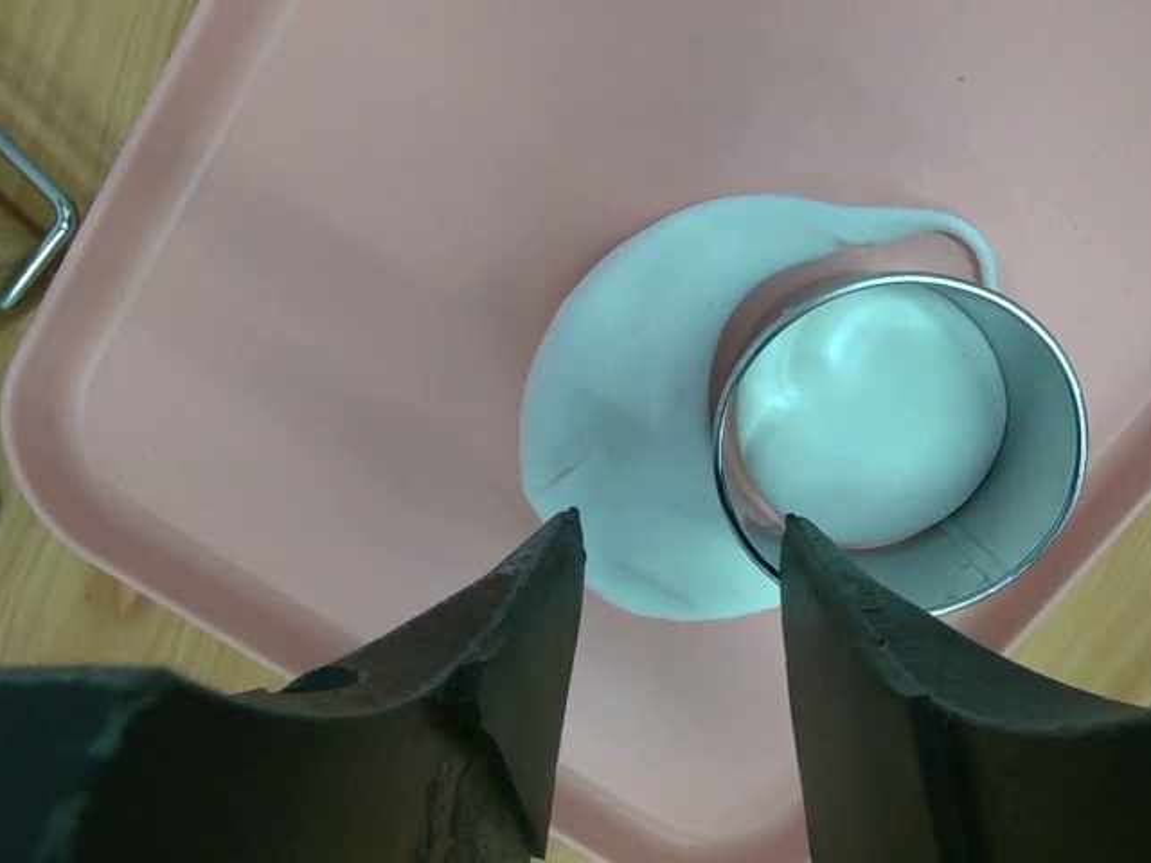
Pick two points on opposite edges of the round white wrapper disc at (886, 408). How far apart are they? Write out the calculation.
Real size ≈ 5.9 cm
Endpoints: (762, 491), (985, 343)
Apparent size = sqrt((985 - 762)^2 + (491 - 343)^2) = 268 px
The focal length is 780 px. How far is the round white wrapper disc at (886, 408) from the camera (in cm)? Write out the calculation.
Depth = focal length * real size / apparent size = 780 * 5.9 / 268 = 17.2 cm
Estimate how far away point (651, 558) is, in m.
0.17
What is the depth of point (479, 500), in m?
0.19
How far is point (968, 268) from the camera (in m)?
0.17
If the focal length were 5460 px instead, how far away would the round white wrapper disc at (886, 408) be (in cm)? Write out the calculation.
Depth = focal length * real size / apparent size = 5460 * 5.9 / 268 = 120.2 cm
